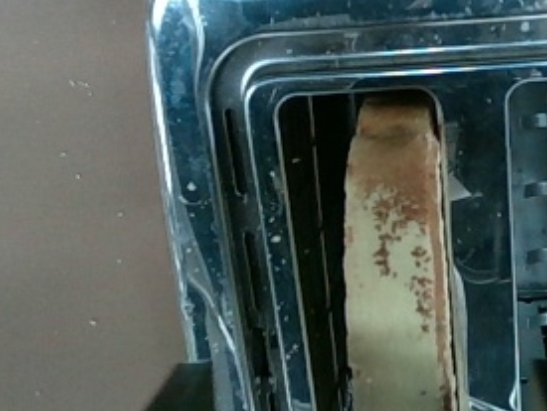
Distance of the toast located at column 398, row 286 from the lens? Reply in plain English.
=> The range from the camera to the toast located at column 398, row 286 is 5.6 in.
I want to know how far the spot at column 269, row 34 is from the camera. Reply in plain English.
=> The range from the camera to the spot at column 269, row 34 is 6.6 in.
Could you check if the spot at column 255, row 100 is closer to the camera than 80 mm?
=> No
